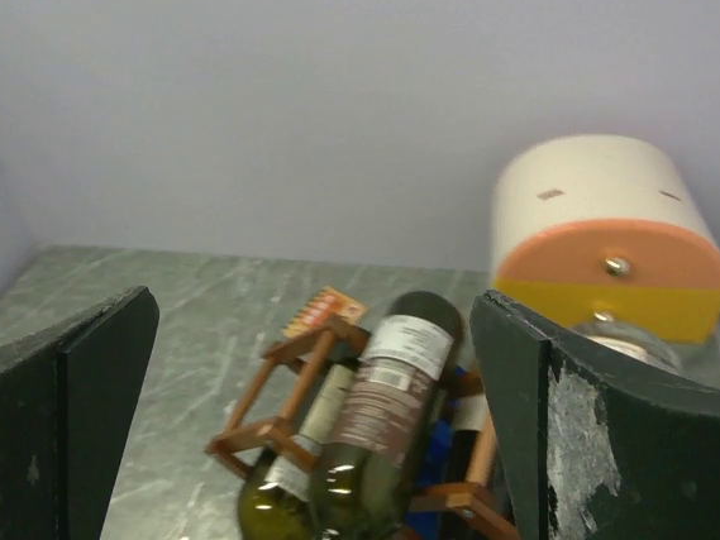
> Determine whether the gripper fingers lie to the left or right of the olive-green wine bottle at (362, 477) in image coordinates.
left
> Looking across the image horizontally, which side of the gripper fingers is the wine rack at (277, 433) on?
left
